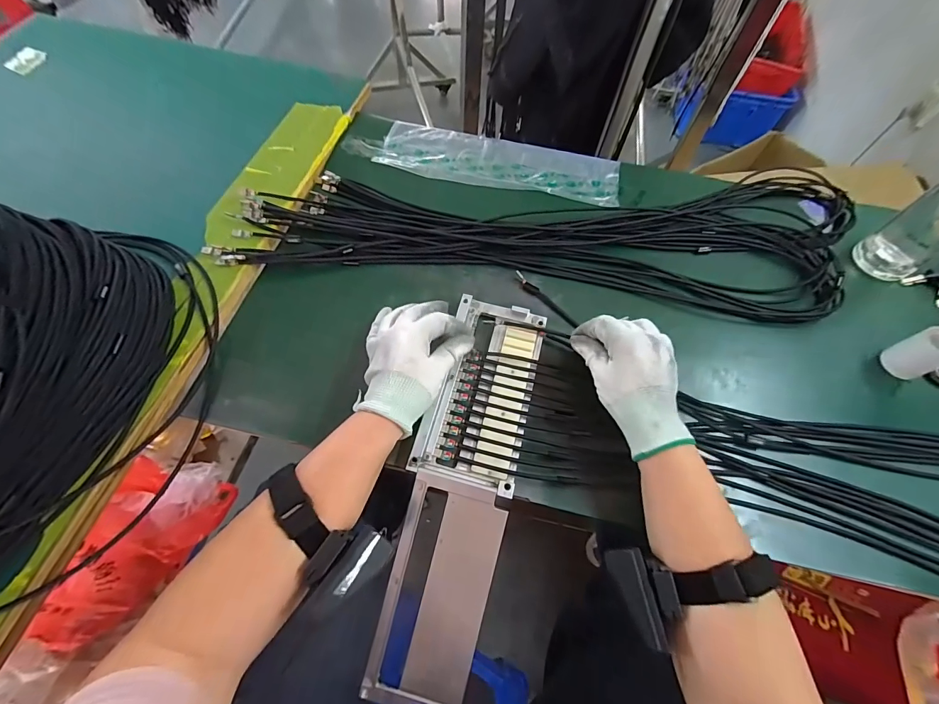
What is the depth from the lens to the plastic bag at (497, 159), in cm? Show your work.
Edges: (346, 138), (619, 188)
True size across the line of sight ≈ 40.5 cm
Size in the image = √((619 − 346)² + (188 − 138)²) = 278 px
Focal length ≈ 400 px
Depth = focal length × true size / size in the image = 400 × 40.5 / 278 = 58.3 cm
